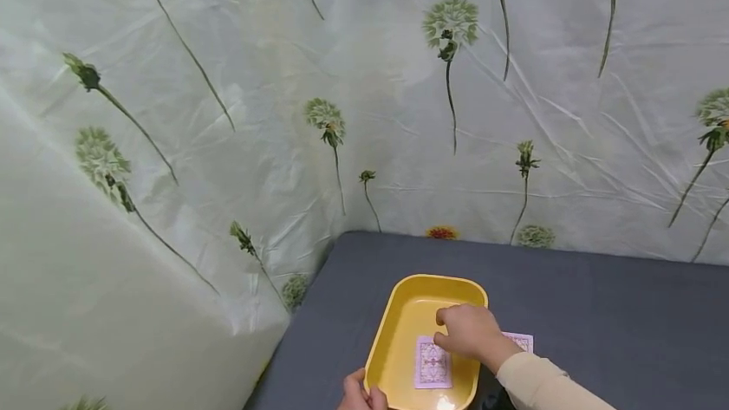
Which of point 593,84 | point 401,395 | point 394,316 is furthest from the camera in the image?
point 394,316

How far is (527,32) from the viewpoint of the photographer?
1.702 ft

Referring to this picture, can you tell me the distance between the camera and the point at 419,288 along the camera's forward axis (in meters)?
0.714

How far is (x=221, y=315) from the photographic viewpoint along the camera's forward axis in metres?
0.561

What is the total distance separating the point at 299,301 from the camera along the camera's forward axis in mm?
838

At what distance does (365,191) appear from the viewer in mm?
831

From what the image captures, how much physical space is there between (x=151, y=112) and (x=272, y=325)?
404 mm

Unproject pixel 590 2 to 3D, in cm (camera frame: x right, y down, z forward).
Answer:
(27.9, -27.8, 46.5)

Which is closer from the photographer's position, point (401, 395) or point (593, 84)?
point (593, 84)

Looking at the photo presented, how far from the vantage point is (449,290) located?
69.9 cm

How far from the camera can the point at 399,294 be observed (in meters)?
0.722

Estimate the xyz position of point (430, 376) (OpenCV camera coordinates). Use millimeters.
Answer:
(103, 296, 623)

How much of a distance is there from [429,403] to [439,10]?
0.624 meters

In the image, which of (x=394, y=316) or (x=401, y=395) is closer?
(x=401, y=395)

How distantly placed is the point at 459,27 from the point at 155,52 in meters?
0.379

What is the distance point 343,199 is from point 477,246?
29.7 cm

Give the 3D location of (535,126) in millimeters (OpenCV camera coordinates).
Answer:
(270, -138, 610)

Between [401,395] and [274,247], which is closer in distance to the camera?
[401,395]

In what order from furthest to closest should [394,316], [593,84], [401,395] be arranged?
[394,316], [401,395], [593,84]

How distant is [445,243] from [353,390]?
1.324 feet

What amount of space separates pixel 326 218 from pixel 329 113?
0.268 meters

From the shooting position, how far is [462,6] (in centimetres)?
52.4

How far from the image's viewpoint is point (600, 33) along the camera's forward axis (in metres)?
0.486
